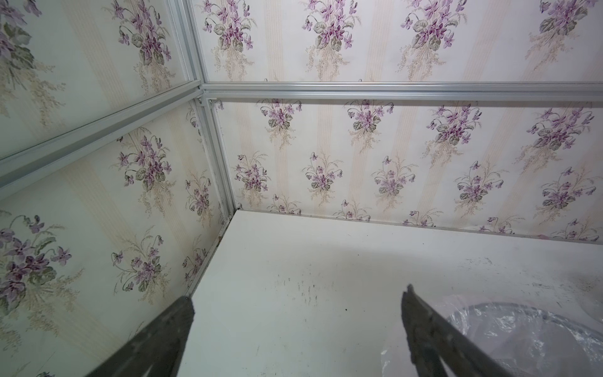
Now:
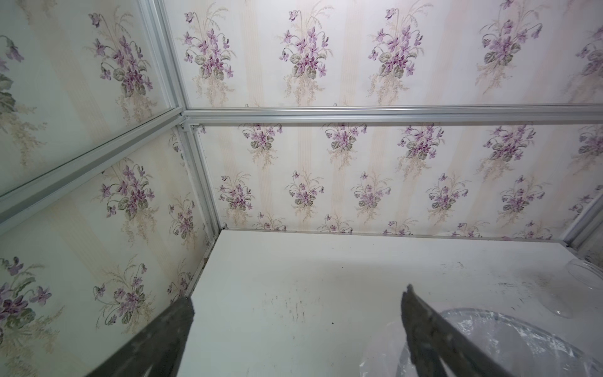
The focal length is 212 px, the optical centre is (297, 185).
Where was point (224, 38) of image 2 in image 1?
[244, 5]
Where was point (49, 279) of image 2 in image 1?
[69, 240]
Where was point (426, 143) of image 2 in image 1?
[459, 126]
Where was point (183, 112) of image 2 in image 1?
[201, 85]
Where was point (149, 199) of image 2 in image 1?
[166, 172]
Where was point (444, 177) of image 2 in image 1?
[477, 165]
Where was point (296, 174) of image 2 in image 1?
[314, 156]
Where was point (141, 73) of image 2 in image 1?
[160, 42]
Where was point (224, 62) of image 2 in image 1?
[244, 32]
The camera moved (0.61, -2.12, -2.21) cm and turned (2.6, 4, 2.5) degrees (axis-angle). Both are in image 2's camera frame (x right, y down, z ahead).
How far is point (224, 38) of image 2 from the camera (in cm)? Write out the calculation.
Match in image 1: (244, 5)
Lens distortion: small, but non-square pixels can throw off triangulation
Depth ≈ 47.3 cm
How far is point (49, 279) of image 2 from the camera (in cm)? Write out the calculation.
Match in image 1: (69, 240)
Lens distortion: small
Corrected for the turn = (69, 240) rotated by (-2.6, -4, -2.5) degrees = (34, 267)
Parallax in x = 34 − 49 = -15 px
Pixels from centre = 34 − 297 = -263 px
Depth = (focal length × move right − pixels from centre × move ahead) ÷ parallax = (212 × 0.61 − (-263) × (-2.21)) ÷ (-15) = (129.32 − 581.23) ÷ (-15) = -451.91 ÷ (-15) = 30.1 cm
